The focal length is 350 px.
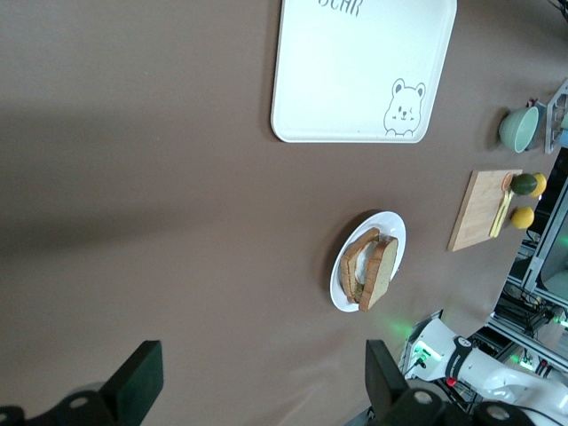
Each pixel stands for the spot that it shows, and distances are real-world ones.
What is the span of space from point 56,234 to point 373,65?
49.7cm

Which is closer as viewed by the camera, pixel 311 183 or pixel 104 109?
pixel 104 109

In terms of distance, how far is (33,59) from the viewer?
0.295 metres

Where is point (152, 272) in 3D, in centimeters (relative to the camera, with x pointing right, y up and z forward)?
(-17.2, -7.1, 43.7)

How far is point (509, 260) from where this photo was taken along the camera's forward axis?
1.464 meters

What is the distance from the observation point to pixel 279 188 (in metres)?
0.519

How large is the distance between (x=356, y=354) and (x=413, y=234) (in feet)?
1.109

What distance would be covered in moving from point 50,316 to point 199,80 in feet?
1.026

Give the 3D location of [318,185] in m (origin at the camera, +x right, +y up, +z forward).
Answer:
(0.052, 0.053, 0.568)

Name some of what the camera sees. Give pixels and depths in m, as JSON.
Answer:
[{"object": "bread", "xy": [380, 271], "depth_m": 0.652}, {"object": "plate", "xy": [397, 232], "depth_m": 0.726}]

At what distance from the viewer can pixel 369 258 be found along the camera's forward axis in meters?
0.680

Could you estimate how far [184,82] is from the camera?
37.9 centimetres

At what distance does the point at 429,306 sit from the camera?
107.0cm

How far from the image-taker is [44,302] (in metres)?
0.370

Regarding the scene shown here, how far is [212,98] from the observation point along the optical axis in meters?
0.406

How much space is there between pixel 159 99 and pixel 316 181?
0.276 m

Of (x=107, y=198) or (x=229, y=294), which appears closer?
(x=107, y=198)

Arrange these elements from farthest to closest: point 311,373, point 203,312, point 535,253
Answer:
point 535,253 > point 311,373 > point 203,312
